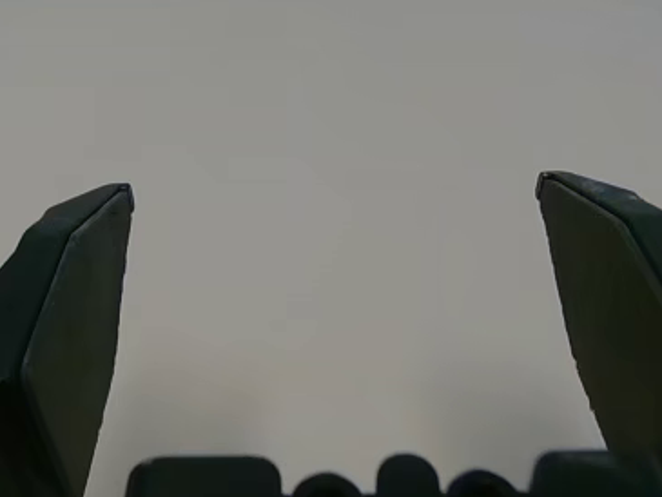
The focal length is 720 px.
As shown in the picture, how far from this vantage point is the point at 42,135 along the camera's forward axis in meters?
0.248

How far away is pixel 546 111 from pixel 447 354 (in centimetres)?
13.0

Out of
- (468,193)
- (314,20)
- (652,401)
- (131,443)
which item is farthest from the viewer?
(314,20)

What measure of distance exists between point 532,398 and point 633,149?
0.403 ft

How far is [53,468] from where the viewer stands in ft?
0.281

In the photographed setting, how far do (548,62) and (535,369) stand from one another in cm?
16.7

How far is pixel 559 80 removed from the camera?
29.5 cm

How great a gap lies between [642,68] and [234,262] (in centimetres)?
20.5

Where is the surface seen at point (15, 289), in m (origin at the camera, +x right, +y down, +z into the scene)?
(-0.039, 0.005, 0.087)

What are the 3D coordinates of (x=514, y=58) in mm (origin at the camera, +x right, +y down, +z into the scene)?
(79, -82, 307)

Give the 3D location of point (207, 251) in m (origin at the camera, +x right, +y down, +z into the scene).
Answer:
(-0.036, 0.001, 0.210)

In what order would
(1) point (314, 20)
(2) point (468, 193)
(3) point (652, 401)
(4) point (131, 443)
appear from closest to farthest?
1. (3) point (652, 401)
2. (4) point (131, 443)
3. (2) point (468, 193)
4. (1) point (314, 20)

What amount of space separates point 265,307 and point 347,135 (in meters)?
0.089

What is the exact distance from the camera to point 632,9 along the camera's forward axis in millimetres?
349

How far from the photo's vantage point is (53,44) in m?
0.298

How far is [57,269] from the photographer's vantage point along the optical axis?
9.1 centimetres

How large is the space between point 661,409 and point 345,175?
163 mm

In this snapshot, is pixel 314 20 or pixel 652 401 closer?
pixel 652 401

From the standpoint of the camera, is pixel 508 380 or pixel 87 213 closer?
pixel 87 213

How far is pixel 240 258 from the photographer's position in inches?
8.21

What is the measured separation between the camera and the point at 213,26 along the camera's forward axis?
0.318 meters

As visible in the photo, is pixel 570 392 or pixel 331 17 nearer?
pixel 570 392

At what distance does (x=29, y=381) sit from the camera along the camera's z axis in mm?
78
